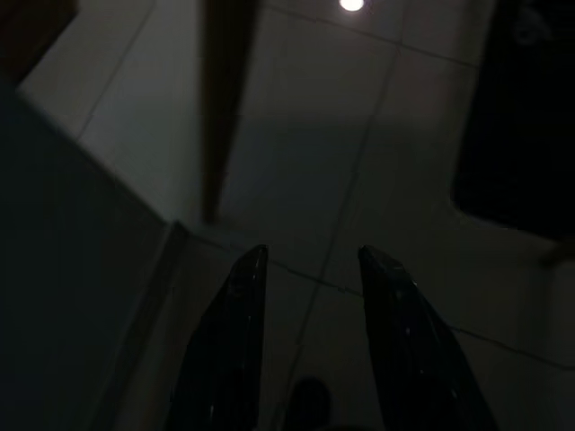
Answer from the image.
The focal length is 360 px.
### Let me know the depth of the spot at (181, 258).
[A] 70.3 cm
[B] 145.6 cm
A

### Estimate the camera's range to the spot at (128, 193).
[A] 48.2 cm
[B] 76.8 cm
A

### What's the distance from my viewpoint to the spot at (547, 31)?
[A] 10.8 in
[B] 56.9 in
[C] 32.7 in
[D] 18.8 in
C

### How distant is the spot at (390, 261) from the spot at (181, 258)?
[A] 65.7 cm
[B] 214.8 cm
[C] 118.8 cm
A

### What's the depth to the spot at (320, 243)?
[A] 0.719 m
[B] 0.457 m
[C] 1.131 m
A

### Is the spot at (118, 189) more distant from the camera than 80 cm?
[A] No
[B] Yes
A

